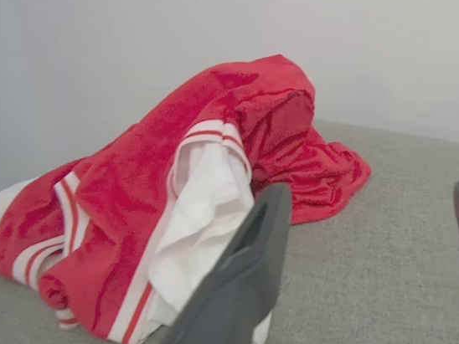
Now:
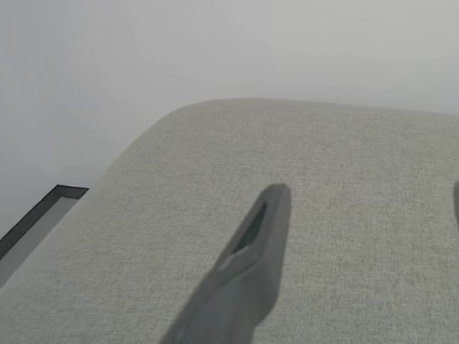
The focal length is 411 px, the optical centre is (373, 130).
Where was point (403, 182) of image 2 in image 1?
[403, 200]
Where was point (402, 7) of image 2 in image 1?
[415, 42]
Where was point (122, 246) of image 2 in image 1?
hidden
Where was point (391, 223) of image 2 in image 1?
[388, 235]
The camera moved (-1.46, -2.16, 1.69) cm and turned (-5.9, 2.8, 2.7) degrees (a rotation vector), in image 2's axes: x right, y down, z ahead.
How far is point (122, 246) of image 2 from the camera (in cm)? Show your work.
In image 1: hidden, so can't triangulate
Estimated depth ≈ 28.6 cm
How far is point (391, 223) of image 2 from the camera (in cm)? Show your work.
In image 1: (388, 235)
Lens distortion: small
Corrected for the turn = (388, 235) rotated by (5.9, -2.8, -2.7) degrees = (372, 191)
Disparity in y = 191 - 223 = -32 px
Pixels from centre = 191 - 130 = 61 px
Depth = (focal length · move down - pixels from centre · move ahead) / disparity = (411 · (-2.16) - 61 · 1.69) / (-32) = (-887.76 - 103.09) / (-32) = -990.85 / (-32) = 31.0 cm
